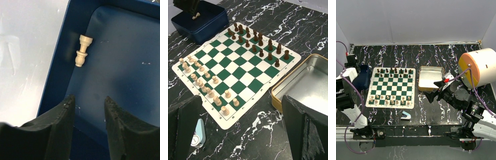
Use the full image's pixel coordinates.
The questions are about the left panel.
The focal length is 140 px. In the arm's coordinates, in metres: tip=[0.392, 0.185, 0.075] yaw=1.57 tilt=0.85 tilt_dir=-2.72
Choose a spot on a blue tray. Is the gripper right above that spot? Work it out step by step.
Blue tray: at (159, 66)
Going straight down, the gripper lands at: (106, 90)
Gap right in the image: about 0.064 m
Gap up in the image: about 0.032 m
Image right, in the arm's axes = (cos(yaw), sin(yaw)) = (cos(1.57), sin(1.57)) = (0.001, 1.000)
Image up, in the arm's axes = (-sin(yaw), cos(yaw)) = (-1.000, 0.001)
Move = gap right * image right + gap up * image up = 0.064 * (0.001, 1.000) + 0.032 * (-1.000, 0.001) = (-0.032, 0.064) m
Goal = tip + move = (0.392, 0.185) + (-0.032, 0.064) = (0.360, 0.249) m
Distance to move = sqrt((-0.032)^2 + 0.064^2) = 0.072 m
Lined up (within 0.02 m)? 0.072 >= 0.02, so no
